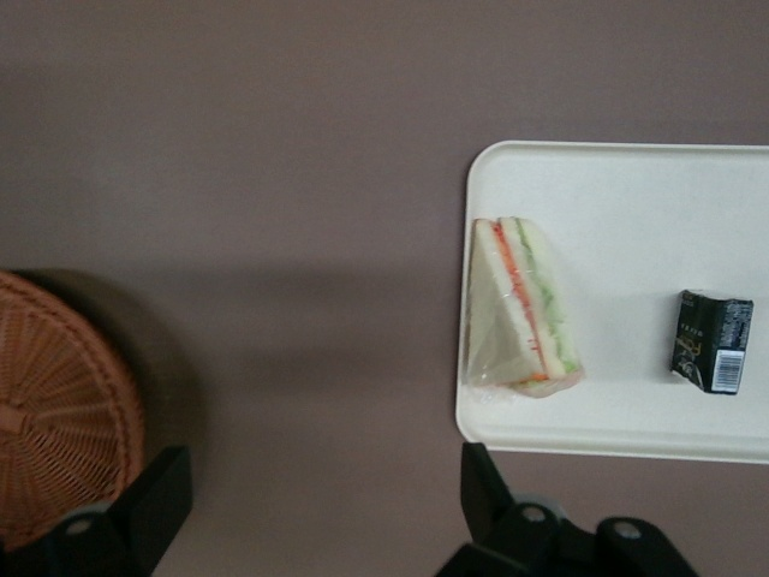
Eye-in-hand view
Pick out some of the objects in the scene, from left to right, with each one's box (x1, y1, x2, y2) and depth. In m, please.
1. brown wicker basket: [0, 272, 144, 551]; 0.431 m
2. white tray: [457, 142, 769, 463]; 0.389 m
3. wrapped sandwich: [466, 218, 583, 397]; 0.318 m
4. small black box: [670, 291, 753, 394]; 0.344 m

